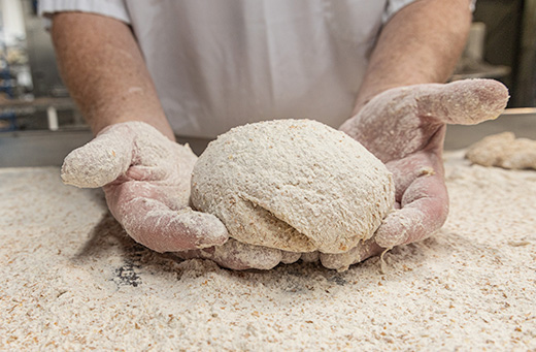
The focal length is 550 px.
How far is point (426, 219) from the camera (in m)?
0.44
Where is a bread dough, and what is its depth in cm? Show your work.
Pixel: (293, 186)
Opposite edges: (194, 171), (394, 200)
Size in the image = √((394 − 194)² + (200 − 171)²) = 202 px
Actual size ≈ 16.0 cm
Distance = focal length × actual size / size in the image = 550 × 16.0 / 202 = 43.6 cm
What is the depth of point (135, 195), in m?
0.47
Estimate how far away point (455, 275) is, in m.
0.43
